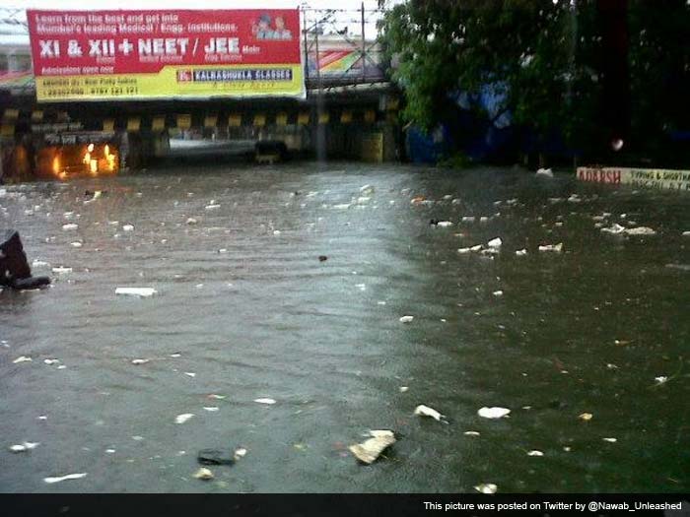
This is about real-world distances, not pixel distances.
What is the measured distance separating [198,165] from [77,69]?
8399mm

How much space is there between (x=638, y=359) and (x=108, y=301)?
4433mm

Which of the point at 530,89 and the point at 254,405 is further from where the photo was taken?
the point at 530,89

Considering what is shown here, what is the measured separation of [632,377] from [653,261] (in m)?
3.71

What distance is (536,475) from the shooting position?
10.2 feet

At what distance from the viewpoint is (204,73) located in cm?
2512

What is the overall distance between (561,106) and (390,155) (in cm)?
1156

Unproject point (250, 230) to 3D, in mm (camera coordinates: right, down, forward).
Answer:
(-1408, -413, 10734)

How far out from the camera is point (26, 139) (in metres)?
29.2

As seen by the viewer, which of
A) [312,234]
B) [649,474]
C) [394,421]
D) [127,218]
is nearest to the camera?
[649,474]

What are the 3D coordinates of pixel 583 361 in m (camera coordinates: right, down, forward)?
(1.49, 0.65, 4.51)

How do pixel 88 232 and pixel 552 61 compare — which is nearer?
pixel 88 232

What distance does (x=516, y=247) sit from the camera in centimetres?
857

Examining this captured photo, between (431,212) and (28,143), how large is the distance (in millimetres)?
22541

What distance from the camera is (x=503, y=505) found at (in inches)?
114

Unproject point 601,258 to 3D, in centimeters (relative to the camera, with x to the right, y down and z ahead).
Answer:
(278, 0, 776)

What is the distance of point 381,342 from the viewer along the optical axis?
503 cm

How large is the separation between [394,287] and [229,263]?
2.31 metres

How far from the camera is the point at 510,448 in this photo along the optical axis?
11.0ft

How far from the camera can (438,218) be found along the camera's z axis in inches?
454

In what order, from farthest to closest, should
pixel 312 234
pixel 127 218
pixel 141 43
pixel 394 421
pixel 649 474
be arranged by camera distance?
pixel 141 43
pixel 127 218
pixel 312 234
pixel 394 421
pixel 649 474

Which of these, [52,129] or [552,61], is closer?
[552,61]

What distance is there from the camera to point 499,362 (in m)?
4.52
